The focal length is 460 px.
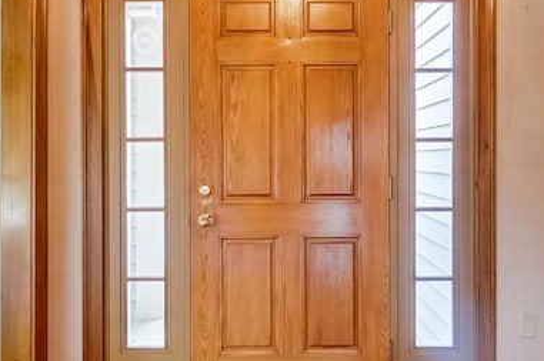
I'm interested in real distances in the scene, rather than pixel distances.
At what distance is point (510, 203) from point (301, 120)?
116 centimetres

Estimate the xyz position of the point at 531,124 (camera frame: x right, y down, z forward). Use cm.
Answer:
(135, -29, 234)

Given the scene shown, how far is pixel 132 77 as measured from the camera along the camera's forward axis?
2422 mm

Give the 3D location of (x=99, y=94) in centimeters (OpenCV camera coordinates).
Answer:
(-89, -44, 240)

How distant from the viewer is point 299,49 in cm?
237

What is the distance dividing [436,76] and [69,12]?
6.31ft

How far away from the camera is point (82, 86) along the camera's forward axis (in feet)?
7.86

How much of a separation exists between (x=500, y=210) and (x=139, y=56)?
6.68 feet

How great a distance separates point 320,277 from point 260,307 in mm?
349

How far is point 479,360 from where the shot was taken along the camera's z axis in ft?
7.76

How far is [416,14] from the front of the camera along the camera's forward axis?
92.7 inches

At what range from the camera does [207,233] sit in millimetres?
2416

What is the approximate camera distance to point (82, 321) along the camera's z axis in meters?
2.42

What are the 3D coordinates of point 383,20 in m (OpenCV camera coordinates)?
(0.58, -0.83, 2.34)

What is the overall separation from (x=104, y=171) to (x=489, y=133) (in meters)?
1.99

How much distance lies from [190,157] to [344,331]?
1.21 metres

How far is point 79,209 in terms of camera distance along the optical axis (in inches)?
95.0

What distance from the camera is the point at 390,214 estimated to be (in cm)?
237
